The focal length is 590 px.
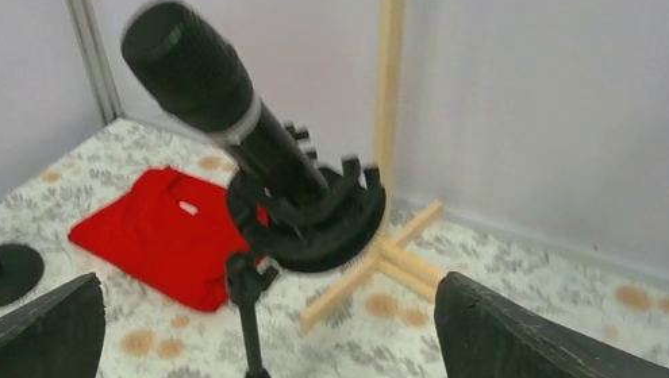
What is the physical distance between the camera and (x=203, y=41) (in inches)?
9.94

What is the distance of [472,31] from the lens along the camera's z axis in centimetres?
68.3

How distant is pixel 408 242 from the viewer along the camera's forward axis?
2.557 feet

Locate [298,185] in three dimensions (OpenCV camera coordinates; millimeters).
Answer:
(-22, -2, 341)

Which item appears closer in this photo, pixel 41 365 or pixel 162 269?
pixel 41 365

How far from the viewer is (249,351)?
42.3 centimetres

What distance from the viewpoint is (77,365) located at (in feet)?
0.399

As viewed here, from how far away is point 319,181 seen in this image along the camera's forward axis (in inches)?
13.87

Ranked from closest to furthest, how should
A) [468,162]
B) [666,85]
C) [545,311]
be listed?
[666,85] < [545,311] < [468,162]

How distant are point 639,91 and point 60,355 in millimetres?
658

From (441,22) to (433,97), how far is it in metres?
0.098

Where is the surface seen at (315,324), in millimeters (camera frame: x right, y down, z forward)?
(-23, 157, 673)

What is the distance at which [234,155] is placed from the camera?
311 millimetres

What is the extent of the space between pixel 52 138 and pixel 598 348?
1026 millimetres

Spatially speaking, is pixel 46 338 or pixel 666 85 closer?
pixel 46 338

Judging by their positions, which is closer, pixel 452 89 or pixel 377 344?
pixel 377 344

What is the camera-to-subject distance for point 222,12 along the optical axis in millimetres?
826

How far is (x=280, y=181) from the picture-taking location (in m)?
0.335

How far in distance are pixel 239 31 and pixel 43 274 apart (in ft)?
1.409

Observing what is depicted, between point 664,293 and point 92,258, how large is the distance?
2.328ft

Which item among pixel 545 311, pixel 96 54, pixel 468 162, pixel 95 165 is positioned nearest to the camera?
pixel 545 311

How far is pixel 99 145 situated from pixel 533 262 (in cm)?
70.4

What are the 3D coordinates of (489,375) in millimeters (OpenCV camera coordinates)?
(30, 36, 114)
